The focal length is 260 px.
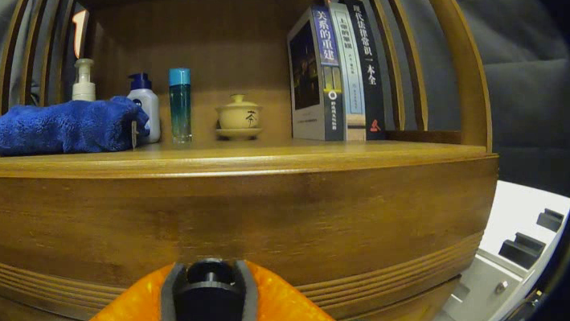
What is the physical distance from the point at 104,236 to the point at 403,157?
21.6 centimetres

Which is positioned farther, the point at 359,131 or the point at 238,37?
the point at 238,37

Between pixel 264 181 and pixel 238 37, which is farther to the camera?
pixel 238 37

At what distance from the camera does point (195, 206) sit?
0.471ft

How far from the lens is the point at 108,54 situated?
412 mm

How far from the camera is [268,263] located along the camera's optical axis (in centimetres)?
16.0

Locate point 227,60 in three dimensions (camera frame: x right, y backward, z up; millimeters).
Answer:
(-104, -487, 231)

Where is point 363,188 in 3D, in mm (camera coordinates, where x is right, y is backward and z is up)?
(55, -175, -21)

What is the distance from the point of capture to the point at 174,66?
0.458 metres

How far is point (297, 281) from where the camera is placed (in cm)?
16.6

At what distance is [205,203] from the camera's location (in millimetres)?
145

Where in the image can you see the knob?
(209, 294)

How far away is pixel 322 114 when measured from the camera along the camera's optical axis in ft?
1.251

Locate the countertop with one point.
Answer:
(211, 158)

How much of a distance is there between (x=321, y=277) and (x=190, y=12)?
1.887 feet

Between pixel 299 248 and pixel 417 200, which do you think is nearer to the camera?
pixel 299 248

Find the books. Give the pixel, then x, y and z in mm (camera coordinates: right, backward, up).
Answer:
(337,73), at (84, -367, 144)

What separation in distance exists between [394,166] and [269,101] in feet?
1.258

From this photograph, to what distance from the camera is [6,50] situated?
15.7cm

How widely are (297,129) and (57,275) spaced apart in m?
0.460
